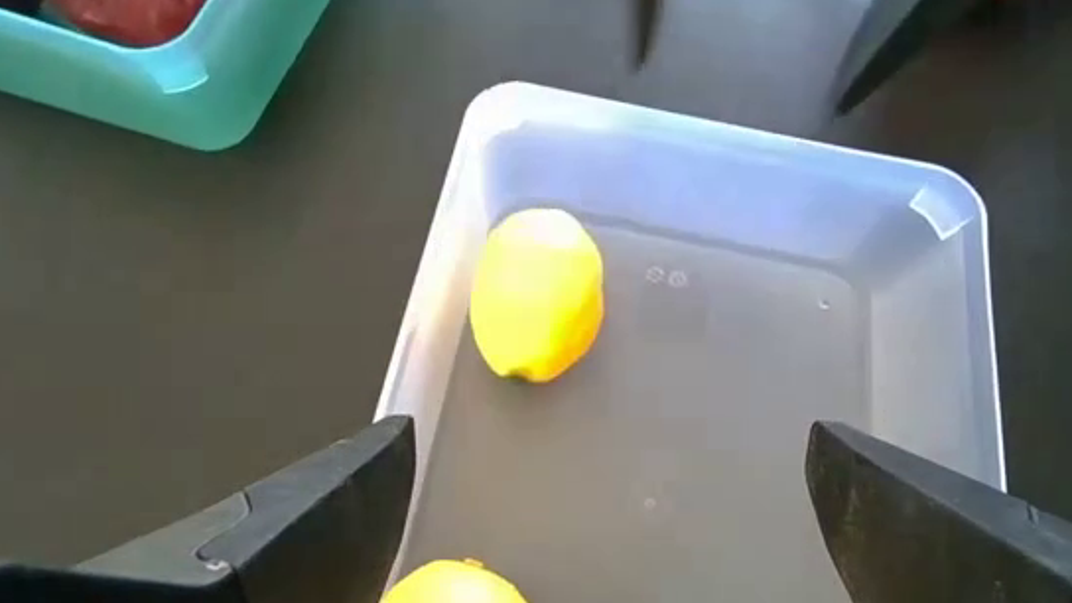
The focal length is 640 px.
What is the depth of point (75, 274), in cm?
25.7
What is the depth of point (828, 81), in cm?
32.2
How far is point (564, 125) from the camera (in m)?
0.236
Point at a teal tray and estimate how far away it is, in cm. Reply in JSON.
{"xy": [184, 91], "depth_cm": 24.1}
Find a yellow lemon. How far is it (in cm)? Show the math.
Location: (538, 272)
Endpoints: (536, 209), (536, 381)
Apparent size = 381 - 209 = 172 px
Actual size ≈ 6.3 cm
Depth = focal length × actual size / apparent size = 640 × 6.3 / 172 = 23.4 cm
